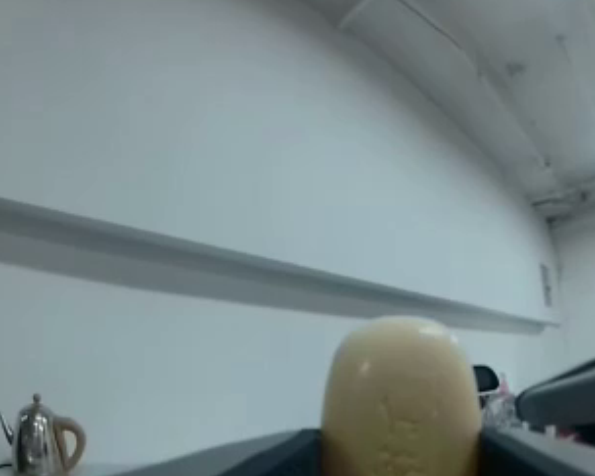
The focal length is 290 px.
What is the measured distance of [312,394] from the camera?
115.3 cm

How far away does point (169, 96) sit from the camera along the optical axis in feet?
3.514

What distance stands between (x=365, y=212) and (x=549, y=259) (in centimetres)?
337.8

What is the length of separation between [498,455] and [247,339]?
1.127m

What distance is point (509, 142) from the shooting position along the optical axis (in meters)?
2.352

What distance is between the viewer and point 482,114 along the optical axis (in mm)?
2186

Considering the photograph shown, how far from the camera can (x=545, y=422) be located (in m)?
0.129

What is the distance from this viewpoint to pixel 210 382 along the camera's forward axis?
995mm

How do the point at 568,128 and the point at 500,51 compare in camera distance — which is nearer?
the point at 500,51

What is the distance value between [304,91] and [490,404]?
73.81 inches

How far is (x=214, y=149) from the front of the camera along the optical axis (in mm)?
1105

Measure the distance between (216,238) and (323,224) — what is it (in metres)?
0.450

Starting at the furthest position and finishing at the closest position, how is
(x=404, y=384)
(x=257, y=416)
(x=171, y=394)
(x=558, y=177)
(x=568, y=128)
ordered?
(x=558, y=177) > (x=568, y=128) > (x=257, y=416) > (x=171, y=394) > (x=404, y=384)

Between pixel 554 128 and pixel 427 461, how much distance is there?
11.462 feet

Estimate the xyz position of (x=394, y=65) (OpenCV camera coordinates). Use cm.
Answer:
(63.5, -130.1, 200.7)

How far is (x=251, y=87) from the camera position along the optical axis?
1272 millimetres

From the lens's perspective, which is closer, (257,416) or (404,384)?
(404,384)

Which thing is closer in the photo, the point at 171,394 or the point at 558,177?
the point at 171,394

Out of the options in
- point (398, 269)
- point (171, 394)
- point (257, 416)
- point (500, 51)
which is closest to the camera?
point (171, 394)

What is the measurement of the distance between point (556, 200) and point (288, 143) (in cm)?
372.3

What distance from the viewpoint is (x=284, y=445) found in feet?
0.239

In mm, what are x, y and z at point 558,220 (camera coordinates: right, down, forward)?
(3834, -427, 3329)

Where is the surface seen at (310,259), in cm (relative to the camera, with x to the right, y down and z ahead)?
(4.7, 8.2, 116.6)
